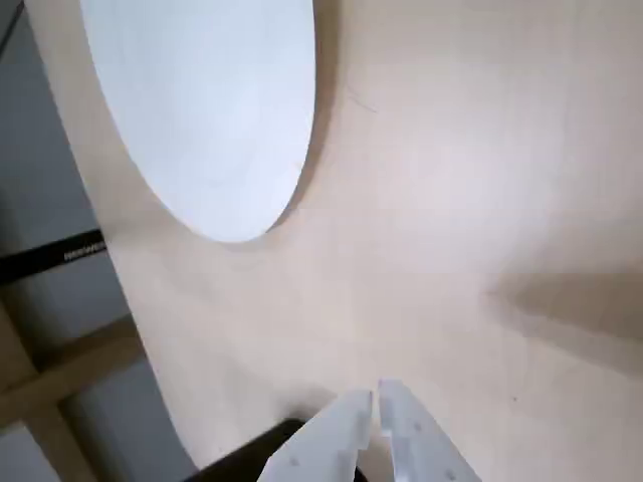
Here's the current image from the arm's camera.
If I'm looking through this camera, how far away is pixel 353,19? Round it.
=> roughly 4 inches
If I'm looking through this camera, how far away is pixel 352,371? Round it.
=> roughly 6 inches
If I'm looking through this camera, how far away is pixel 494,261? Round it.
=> roughly 4 inches
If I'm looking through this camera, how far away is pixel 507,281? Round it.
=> roughly 4 inches
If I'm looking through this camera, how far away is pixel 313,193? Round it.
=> roughly 5 inches
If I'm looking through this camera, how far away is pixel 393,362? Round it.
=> roughly 6 inches
